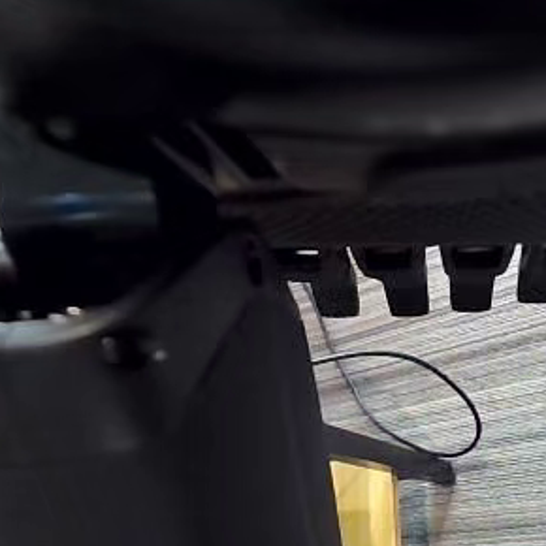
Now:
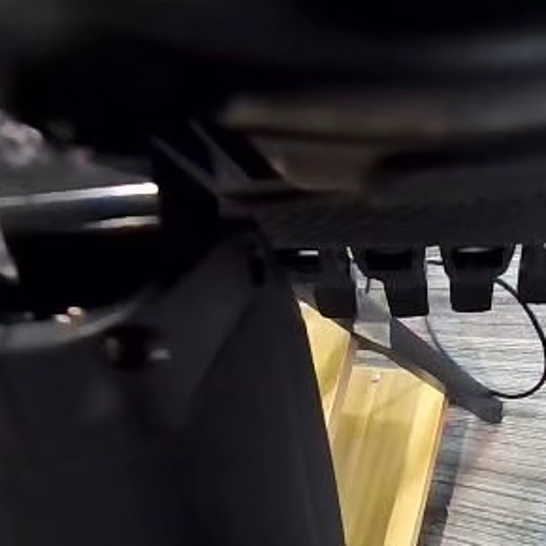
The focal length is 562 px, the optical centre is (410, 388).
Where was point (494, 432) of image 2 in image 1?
[451, 492]
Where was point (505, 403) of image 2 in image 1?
[453, 462]
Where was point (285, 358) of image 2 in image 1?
on the gripper
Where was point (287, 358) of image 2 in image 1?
on the gripper
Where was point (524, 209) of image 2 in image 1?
on the gripper
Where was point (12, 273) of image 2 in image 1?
on the gripper
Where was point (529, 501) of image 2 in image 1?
out of view
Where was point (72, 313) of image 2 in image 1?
on the gripper
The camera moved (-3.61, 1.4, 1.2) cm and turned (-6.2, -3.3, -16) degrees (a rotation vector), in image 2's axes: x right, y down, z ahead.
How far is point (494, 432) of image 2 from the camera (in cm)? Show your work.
Same point in image 1: (451, 492)
Lens distortion: small
Without the rotation = (451, 492) rotated by (6.2, 3.3, 16) degrees = (461, 443)
Disparity in x = 461 − 494 = -33 px
Pixels from centre = 461 − 410 = 51 px
Depth = (focal length × move right − pixels from centre × move ahead) / disparity = (562 × (-3.61) − 51 × 1.2) / (-33) = (-2028.82 − 61.2) / (-33) = -2090.02 / (-33) = 63.3 cm
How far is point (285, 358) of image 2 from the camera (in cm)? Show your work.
Same point in image 1: it moves with the camera, so can't triangulate
Depth by eye ≈ 6.8 cm
